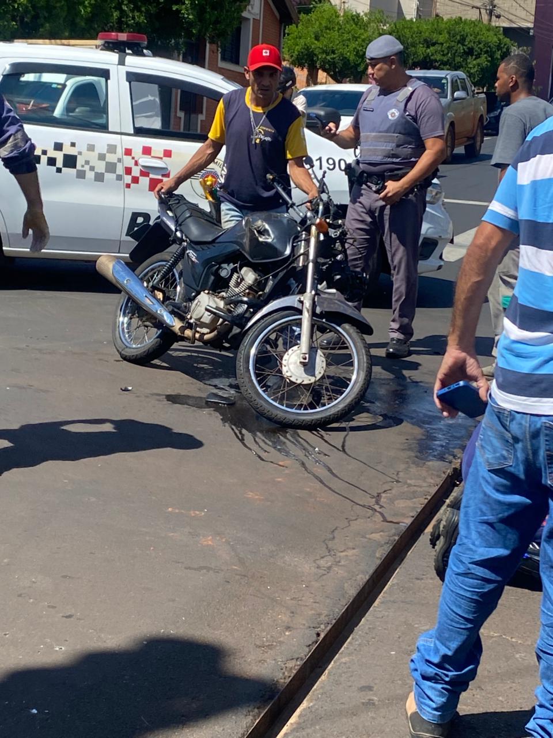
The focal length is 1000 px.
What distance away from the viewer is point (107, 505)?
4266 millimetres

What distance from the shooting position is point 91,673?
9.77 ft

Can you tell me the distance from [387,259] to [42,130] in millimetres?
3251

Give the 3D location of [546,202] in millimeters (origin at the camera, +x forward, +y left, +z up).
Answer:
(2418, -650, 402)

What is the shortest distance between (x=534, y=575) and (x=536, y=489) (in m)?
1.49

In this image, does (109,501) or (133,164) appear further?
(133,164)

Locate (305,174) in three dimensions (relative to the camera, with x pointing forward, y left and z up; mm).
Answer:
(6285, -178, 1217)

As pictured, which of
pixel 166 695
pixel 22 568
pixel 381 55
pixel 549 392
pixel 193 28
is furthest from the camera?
pixel 193 28

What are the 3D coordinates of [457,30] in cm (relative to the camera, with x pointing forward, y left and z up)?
(4572, -822, 1541)

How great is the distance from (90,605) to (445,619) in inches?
50.8

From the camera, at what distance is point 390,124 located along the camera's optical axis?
271 inches

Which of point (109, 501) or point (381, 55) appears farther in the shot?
point (381, 55)

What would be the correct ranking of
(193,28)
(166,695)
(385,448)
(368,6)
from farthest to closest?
(368,6)
(193,28)
(385,448)
(166,695)

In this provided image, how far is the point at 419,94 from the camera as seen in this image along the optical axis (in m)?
6.82

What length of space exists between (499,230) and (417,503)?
228cm

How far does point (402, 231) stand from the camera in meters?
7.05

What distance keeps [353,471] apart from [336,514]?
0.59 m

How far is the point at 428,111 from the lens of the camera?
6.77 m

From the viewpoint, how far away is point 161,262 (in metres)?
6.55

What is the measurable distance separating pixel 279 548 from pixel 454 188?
636 inches

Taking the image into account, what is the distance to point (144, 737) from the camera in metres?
2.71

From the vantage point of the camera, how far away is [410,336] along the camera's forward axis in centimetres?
722

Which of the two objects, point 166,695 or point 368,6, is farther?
point 368,6
